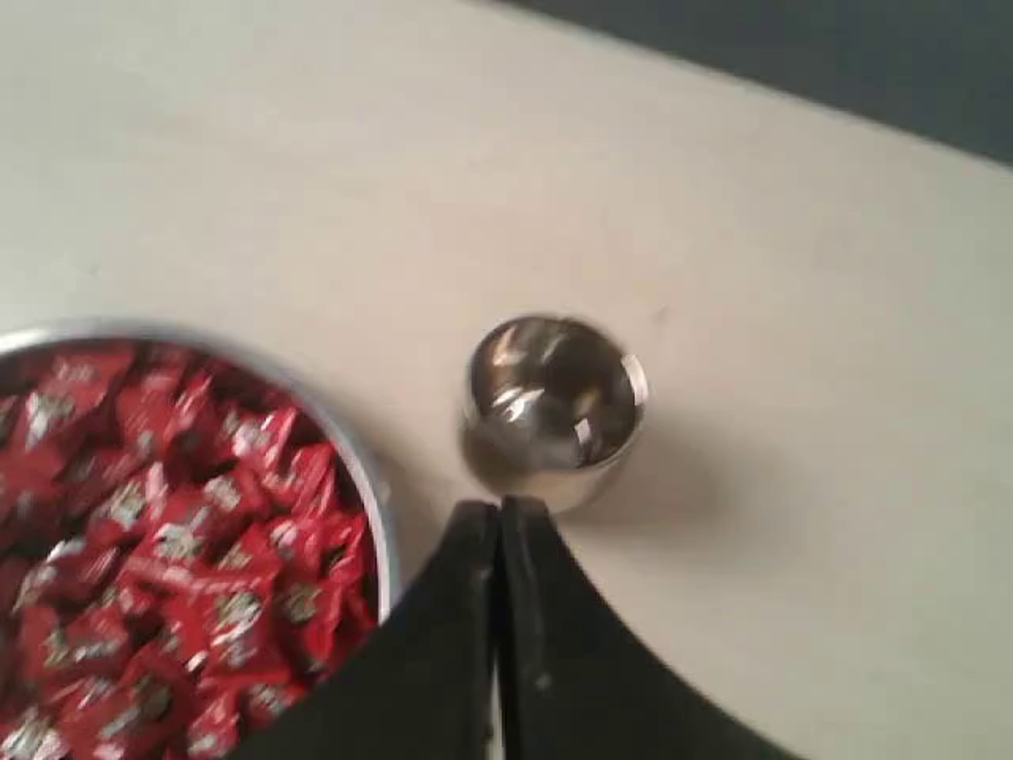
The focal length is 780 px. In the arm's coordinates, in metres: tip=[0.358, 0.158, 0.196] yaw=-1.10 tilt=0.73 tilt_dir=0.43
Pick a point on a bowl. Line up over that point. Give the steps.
Bowl: at (557, 395)
Spot straight below the gripper: (469, 618)
Error right in the picture ≈ 0.035 m
Error up in the picture ≈ 0.091 m
Picture right, in the arm's axes = (cos(yaw), sin(yaw)) = (cos(-1.10), sin(-1.10)) = (0.454, -0.891)
Picture up, in the arm's axes = (-sin(yaw), cos(yaw)) = (0.891, 0.454)
Move = error right × picture right + error up × picture up = 0.035 × (0.454, -0.891) + 0.091 × (0.891, 0.454) = (0.097, 0.010) m
Goal = tip + move = (0.358, 0.158) + (0.097, 0.010) = (0.455, 0.168) m
Length of the move = √(0.097² + 0.010²) = 0.098 m
Lined up to begin with (within 0.02 m)? 0.098 ≥ 0.02, so no
